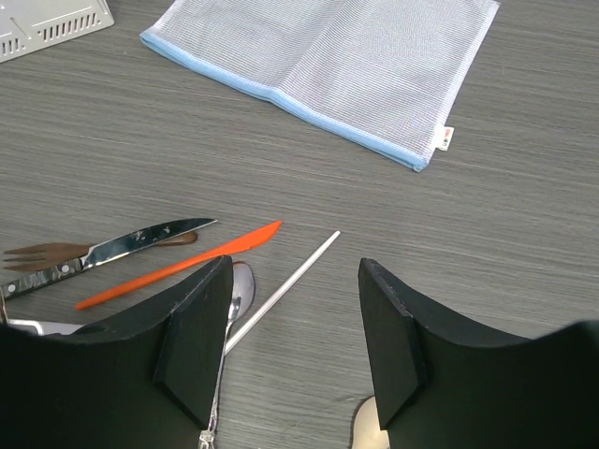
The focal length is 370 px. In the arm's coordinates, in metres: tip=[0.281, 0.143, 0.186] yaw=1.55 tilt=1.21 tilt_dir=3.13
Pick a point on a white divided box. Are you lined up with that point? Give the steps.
White divided box: at (34, 25)
Going straight down, the gripper lands at: (300, 312)
Gap right in the picture ≈ -0.266 m
Gap up in the picture ≈ 0.273 m
Picture right, in the arm's axes = (cos(yaw), sin(yaw)) = (cos(1.55), sin(1.55)) = (0.021, 1.000)
Picture up, in the arm's axes = (-sin(yaw), cos(yaw)) = (-1.000, 0.021)
Move = gap right × picture right + gap up × picture up = -0.266 × (0.021, 1.000) + 0.273 × (-1.000, 0.021) = (-0.279, -0.260) m
Goal = tip + move = (0.281, 0.143) + (-0.279, -0.260) = (0.002, -0.117) m
Distance to move = √((-0.279)² + (-0.260)²) = 0.381 m
Lined up (within 0.02 m)? 0.381 ≥ 0.02, so no
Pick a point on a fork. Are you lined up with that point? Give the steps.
Fork: at (42, 256)
Going straight down, the gripper lands at: (300, 312)
Gap right in the picture ≈ -0.226 m
Gap up in the picture ≈ 0.044 m
Picture right, in the arm's axes = (cos(yaw), sin(yaw)) = (cos(1.55), sin(1.55)) = (0.021, 1.000)
Picture up, in the arm's axes = (-sin(yaw), cos(yaw)) = (-1.000, 0.021)
Move = gap right × picture right + gap up × picture up = -0.226 × (0.021, 1.000) + 0.044 × (-1.000, 0.021) = (-0.049, -0.225) m
Goal = tip + move = (0.281, 0.143) + (-0.049, -0.225) = (0.232, -0.082) m
Distance to move = √((-0.049)² + (-0.225)²) = 0.230 m
Lined up (within 0.02 m)? 0.230 ≥ 0.02, so no
